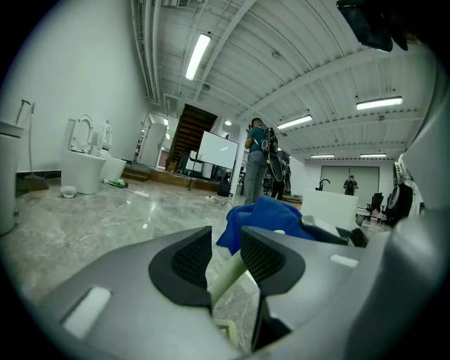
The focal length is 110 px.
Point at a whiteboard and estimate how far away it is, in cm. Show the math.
Pixel: (218, 150)
Edges: (200, 145), (236, 155)
Span in pixels = √((236 - 200)² + (155 - 145)²) = 37 px
True span ≈ 110.2 cm
Depth = focal length · true span / span in pixels = 110 · 110.2 / 37 = 327.6 cm
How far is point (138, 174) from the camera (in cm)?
215.3
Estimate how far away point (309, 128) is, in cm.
287.1
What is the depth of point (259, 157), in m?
1.589
